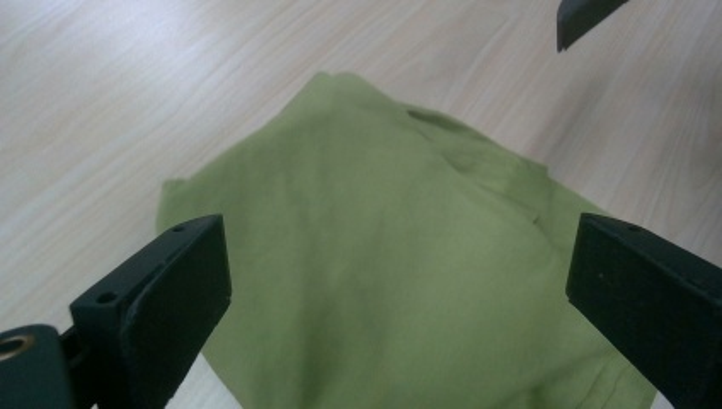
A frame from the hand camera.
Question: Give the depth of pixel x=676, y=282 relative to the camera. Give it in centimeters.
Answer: 6.4 cm

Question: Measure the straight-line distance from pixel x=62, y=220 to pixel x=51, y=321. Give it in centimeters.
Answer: 5.7 cm

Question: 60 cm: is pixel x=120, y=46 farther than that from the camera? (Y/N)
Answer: N

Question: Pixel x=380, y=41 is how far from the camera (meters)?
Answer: 0.266 m

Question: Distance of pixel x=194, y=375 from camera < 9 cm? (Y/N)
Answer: N

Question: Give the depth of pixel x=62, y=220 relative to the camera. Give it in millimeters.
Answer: 210 mm

